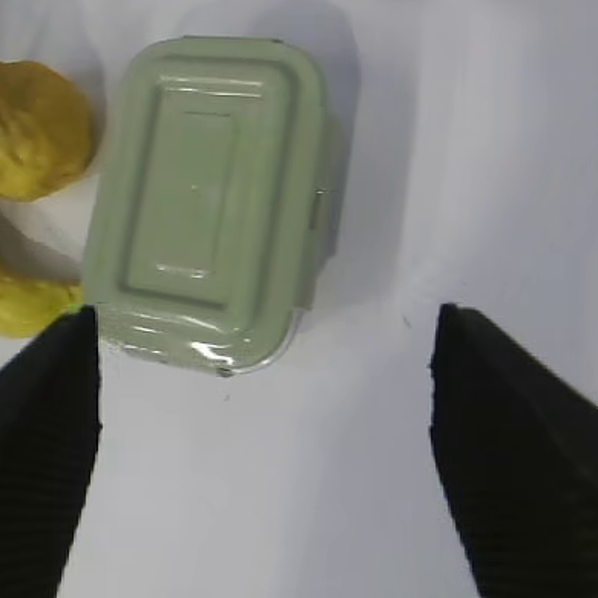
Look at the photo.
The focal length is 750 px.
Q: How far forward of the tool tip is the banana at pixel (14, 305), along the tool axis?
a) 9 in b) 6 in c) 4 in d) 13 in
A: a
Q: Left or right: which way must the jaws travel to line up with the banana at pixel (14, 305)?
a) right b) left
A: b
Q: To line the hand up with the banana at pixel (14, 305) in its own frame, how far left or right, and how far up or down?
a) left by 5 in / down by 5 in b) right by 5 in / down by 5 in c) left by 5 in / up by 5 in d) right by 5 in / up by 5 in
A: a
